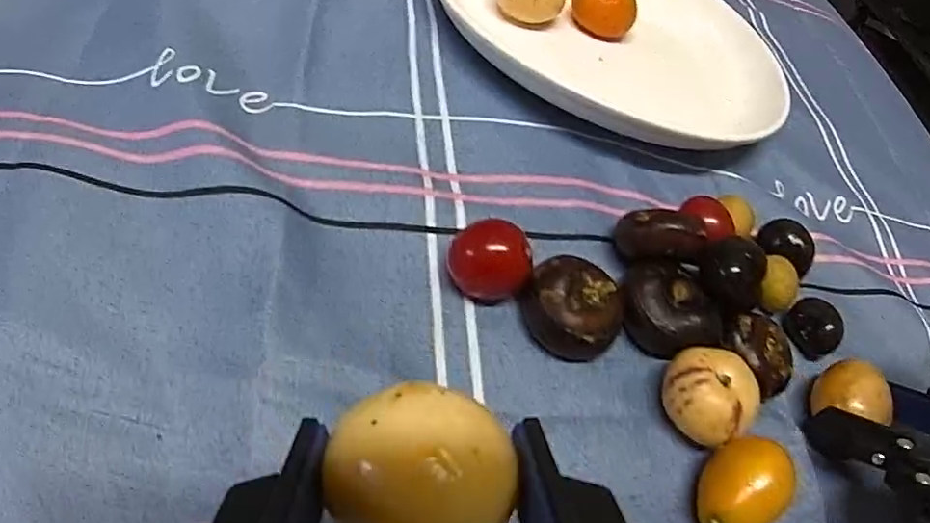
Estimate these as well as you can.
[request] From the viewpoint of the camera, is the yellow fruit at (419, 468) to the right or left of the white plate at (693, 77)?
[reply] left
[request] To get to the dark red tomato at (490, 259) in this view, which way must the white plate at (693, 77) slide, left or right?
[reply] left
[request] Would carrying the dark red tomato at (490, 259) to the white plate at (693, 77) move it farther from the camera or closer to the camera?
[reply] farther
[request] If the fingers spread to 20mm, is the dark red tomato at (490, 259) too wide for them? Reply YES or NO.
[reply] YES.
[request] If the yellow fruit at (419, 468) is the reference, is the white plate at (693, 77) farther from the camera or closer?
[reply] farther
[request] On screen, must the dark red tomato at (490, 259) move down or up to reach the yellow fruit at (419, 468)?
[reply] down
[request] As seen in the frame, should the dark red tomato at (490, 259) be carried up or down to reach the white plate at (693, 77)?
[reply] up
